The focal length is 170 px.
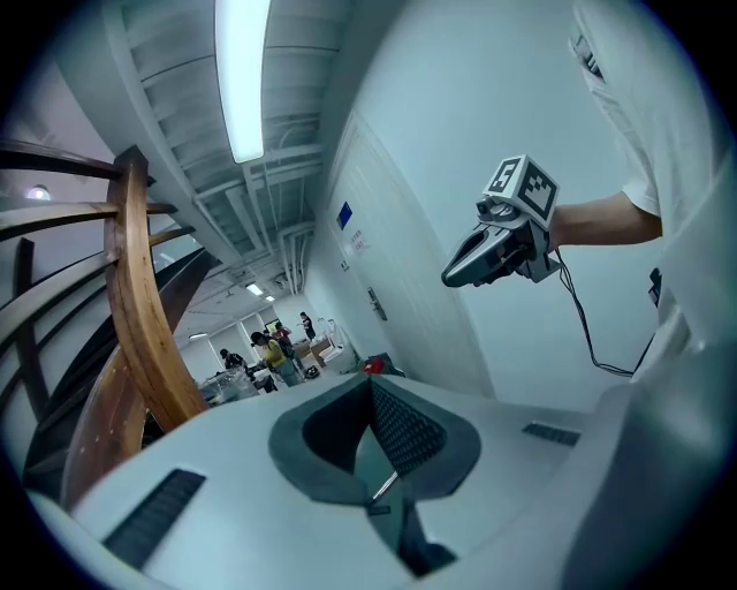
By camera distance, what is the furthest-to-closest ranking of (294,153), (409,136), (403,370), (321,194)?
(403,370) > (321,194) > (294,153) > (409,136)

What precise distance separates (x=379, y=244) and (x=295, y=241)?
69.38 inches

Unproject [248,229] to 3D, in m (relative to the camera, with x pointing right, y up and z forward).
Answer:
(-1.319, 0.679, 1.625)

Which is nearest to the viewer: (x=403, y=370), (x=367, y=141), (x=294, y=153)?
(x=367, y=141)

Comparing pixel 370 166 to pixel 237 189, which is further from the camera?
pixel 237 189

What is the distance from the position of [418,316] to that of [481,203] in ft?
3.44

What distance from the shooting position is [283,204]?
182.9 centimetres

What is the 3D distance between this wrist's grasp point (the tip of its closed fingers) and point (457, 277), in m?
0.17

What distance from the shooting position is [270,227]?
224.0 cm

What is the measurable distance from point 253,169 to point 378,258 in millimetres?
1203

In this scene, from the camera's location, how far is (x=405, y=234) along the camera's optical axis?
0.94m

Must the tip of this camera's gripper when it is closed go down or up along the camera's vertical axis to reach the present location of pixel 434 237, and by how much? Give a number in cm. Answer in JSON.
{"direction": "up", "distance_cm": 31.6}

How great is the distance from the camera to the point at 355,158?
3.130 feet

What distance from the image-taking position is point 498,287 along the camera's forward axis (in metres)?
0.63

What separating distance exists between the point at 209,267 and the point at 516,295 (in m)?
2.45

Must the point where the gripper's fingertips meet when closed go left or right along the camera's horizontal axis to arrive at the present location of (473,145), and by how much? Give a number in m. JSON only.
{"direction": "right", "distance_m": 0.364}

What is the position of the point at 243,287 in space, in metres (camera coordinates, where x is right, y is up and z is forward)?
(-2.679, 0.086, 3.260)

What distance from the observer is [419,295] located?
108.4 centimetres

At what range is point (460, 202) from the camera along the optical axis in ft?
1.99

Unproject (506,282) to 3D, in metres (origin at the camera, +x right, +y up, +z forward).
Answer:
(0.556, 0.035, 0.591)

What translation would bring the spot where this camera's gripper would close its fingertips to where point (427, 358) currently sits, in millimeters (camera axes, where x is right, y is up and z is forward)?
(484, -504, 1225)

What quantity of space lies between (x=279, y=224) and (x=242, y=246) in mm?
825

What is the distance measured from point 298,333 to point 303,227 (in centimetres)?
384.7

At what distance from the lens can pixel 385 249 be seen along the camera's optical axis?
3.823ft

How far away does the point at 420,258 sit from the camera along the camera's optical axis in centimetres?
93.5

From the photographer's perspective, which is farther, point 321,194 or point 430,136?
point 321,194

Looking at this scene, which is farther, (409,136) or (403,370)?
(403,370)
